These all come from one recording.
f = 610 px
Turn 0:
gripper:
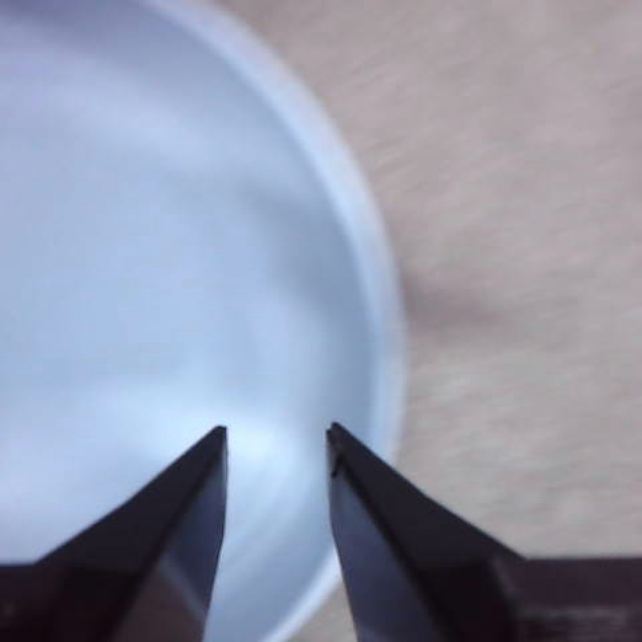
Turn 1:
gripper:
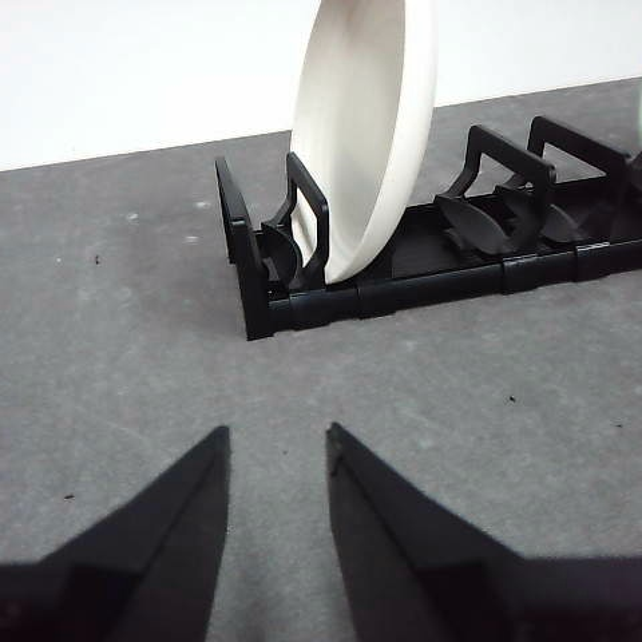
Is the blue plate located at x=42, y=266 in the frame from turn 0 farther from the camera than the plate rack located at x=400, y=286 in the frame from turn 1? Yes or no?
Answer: No
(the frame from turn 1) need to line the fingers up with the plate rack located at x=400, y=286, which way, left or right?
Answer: Right
